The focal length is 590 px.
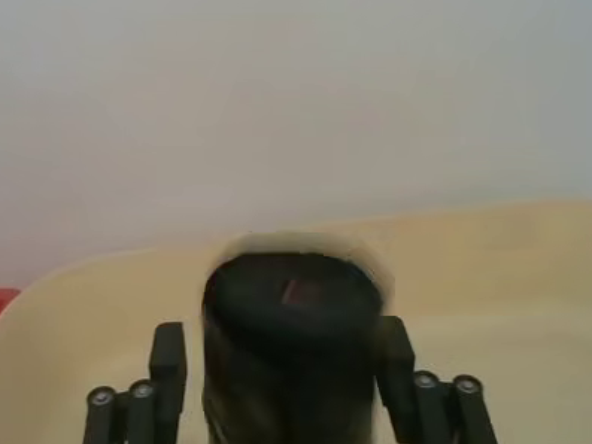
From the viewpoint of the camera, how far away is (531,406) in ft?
1.08

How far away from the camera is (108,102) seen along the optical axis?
36.9 centimetres

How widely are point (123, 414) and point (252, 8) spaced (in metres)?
0.27

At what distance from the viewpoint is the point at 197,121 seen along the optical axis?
0.38 m

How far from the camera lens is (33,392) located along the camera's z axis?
315mm

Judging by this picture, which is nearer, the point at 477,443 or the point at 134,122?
the point at 477,443

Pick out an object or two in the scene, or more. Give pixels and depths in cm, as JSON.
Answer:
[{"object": "garbage bag", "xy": [290, 373], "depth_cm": 13.1}]

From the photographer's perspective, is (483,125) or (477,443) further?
(483,125)

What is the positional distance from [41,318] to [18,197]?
11.6 cm

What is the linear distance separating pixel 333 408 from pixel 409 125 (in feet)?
0.94

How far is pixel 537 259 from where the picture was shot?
37.3cm

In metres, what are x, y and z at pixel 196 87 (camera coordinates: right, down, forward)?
(-0.064, -0.086, 0.366)

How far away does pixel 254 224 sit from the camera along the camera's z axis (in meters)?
0.42

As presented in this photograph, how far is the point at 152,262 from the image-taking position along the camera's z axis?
0.35 meters

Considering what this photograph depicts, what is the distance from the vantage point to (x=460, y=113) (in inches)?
15.67

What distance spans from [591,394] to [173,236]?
10.98 inches

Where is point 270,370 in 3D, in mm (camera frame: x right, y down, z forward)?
(-6, 33, 132)

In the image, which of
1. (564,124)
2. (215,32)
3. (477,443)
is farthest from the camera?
(564,124)
